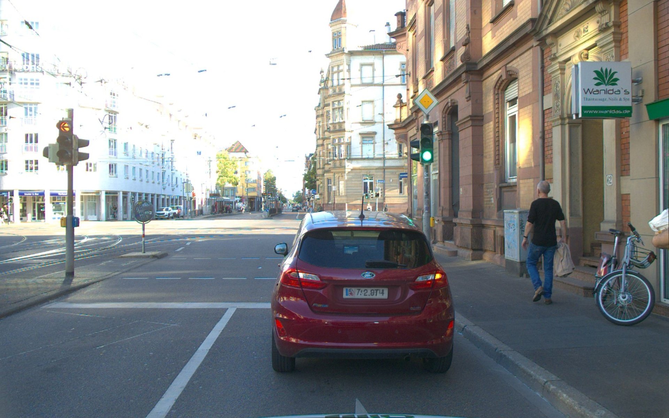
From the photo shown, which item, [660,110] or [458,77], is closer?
[660,110]

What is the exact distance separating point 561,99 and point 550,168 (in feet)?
4.23

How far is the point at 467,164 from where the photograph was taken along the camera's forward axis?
14.8 m

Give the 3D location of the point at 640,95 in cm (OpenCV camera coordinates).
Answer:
(407, -142, 760)

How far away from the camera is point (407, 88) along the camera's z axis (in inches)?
950

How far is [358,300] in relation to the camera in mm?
4615

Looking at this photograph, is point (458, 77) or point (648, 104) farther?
point (458, 77)

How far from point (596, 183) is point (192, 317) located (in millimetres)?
7200

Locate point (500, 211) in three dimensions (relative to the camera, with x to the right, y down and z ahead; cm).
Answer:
(384, 13, 1344)

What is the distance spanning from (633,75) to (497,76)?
6085 millimetres

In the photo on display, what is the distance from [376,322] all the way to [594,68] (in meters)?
4.94

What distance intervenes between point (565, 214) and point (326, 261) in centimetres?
492

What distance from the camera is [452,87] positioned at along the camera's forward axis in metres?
16.1

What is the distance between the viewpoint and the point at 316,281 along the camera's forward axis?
15.7 feet

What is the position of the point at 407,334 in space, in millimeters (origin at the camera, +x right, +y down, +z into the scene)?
(554, 1011, 4627)

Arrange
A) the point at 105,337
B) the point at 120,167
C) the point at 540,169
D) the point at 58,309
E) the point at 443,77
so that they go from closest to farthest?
the point at 105,337
the point at 58,309
the point at 540,169
the point at 443,77
the point at 120,167

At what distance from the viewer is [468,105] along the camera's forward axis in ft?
48.3

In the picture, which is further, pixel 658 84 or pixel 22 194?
pixel 22 194

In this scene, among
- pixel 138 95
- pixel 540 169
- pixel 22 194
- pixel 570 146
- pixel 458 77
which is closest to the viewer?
pixel 570 146

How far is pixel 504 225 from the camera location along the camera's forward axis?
1277 cm

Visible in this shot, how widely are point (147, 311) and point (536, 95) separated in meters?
8.24

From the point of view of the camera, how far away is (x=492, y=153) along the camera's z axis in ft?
45.4

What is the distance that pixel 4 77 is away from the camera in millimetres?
60348
